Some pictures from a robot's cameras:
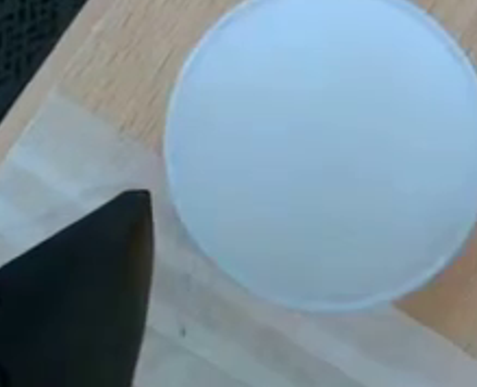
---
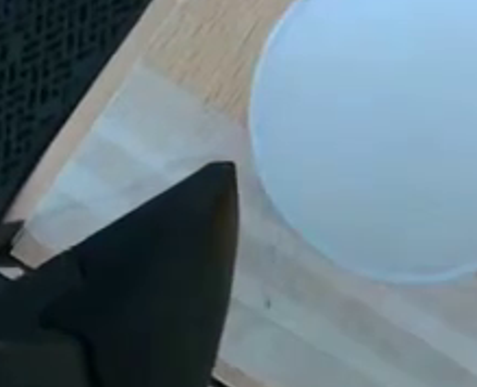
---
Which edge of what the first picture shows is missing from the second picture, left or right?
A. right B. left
A
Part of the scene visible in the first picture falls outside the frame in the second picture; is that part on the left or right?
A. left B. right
B
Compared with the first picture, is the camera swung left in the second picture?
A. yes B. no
A
